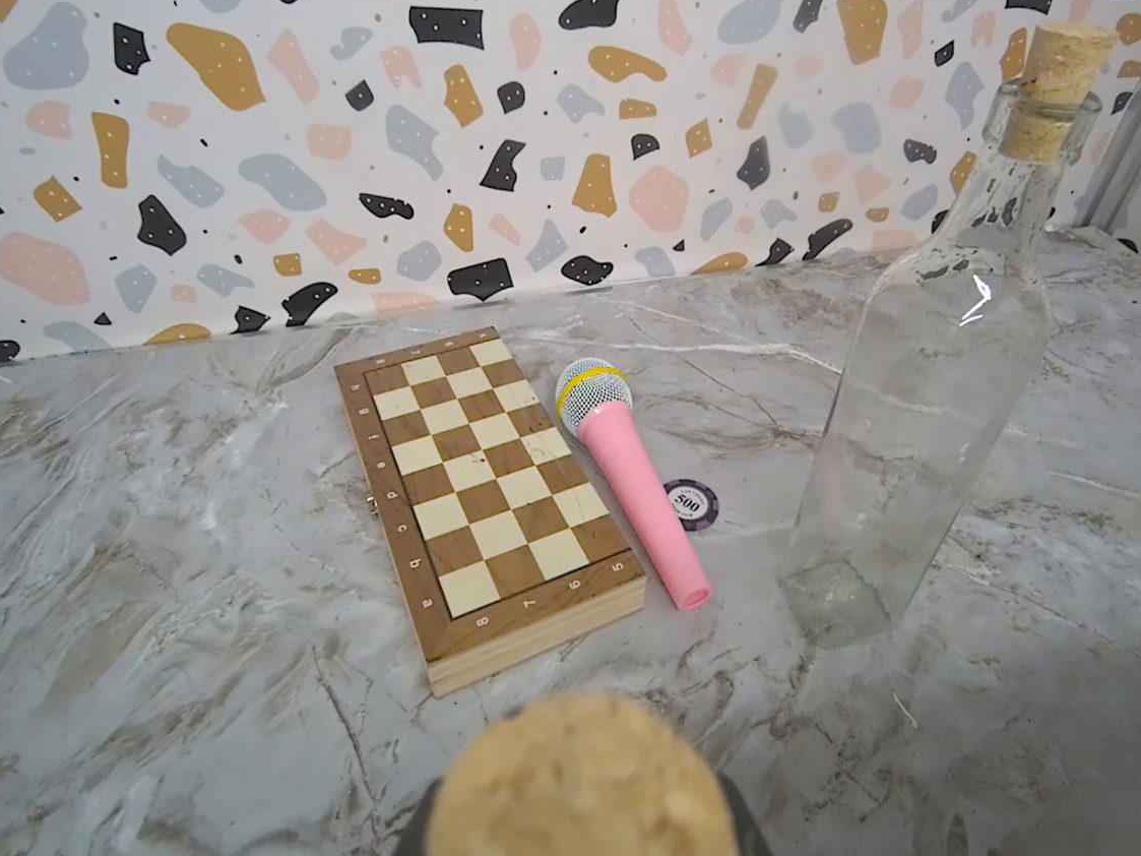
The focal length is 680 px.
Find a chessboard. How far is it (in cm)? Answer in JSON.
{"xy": [518, 567], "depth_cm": 36.4}
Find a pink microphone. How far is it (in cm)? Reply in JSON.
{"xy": [592, 389], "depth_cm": 44.2}
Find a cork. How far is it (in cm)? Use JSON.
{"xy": [1067, 59], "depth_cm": 20.5}
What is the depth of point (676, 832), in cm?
7.3
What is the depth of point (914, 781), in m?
0.32
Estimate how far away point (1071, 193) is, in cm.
72.0
